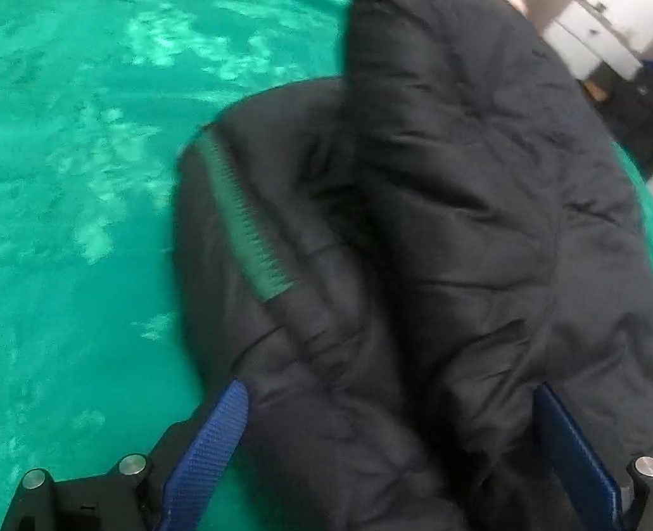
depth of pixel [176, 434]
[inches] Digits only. 3.3
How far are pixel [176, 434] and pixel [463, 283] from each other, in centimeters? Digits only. 8.9
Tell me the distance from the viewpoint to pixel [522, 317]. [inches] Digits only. 4.3
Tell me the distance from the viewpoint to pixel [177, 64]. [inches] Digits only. 11.7
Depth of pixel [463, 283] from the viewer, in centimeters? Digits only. 11.0
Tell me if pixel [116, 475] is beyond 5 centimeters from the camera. Yes
